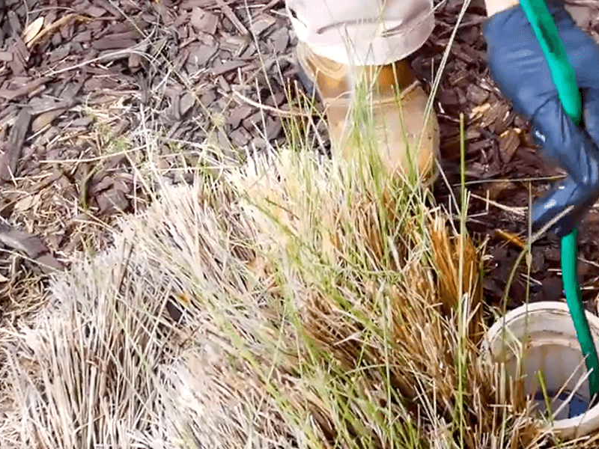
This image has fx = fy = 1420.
How far does the camera sit from the surface at column 554, row 338? Roughly is fine. 4 feet
Along the viewing direction, how far away is the surface at column 262, row 334? Roughly is fine. 4 feet
For the tan work boot and the surface at column 195, row 429, which is farther from the camera? the tan work boot
Check whether the distance from the camera to the white plastic rim located at column 561, row 358 is below 7 feet. Reply YES or NO. YES
So is the surface at column 211, row 420 further from the camera than 2 feet, would you say? Reply YES or NO. YES
Can you estimate how far the tan work boot located at column 385, row 108 is from the surface at column 262, row 334? Roughly is fine. 1 foot
